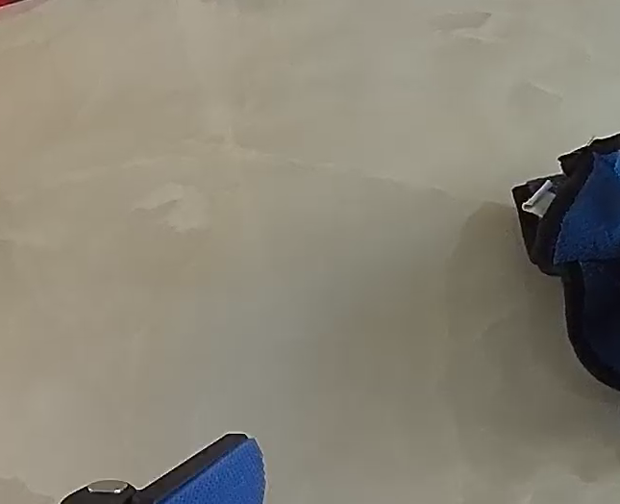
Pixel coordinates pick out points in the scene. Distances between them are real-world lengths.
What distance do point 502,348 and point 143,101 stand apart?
14.52 inches

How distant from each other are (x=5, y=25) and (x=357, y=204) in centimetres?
63.4

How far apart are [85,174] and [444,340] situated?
299mm

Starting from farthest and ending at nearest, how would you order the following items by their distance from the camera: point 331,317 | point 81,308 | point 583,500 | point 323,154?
point 323,154, point 81,308, point 331,317, point 583,500

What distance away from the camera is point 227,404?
32.0 centimetres

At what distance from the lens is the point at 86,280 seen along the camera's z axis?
0.408 meters

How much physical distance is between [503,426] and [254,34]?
1.431ft

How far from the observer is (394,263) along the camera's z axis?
362 mm

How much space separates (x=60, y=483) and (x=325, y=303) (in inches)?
6.10

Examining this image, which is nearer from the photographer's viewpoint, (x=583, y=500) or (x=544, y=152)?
(x=583, y=500)

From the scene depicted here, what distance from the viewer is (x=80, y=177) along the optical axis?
0.494 meters

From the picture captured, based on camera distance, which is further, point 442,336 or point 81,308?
point 81,308

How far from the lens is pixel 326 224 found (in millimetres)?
396

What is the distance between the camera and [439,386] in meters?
0.301

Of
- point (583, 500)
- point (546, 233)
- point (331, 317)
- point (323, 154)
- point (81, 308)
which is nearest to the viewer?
point (583, 500)

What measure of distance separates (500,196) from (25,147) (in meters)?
0.380

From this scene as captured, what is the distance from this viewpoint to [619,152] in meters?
0.281

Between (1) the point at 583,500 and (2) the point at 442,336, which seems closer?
(1) the point at 583,500

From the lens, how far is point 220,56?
58.5cm

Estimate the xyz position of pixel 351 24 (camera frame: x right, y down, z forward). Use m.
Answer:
(0.029, -0.188, 0.581)

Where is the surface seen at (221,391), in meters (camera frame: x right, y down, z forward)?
(-0.042, 0.063, 0.325)

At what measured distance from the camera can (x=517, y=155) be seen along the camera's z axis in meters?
0.407

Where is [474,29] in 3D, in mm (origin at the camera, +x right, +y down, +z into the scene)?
(123, -175, 536)
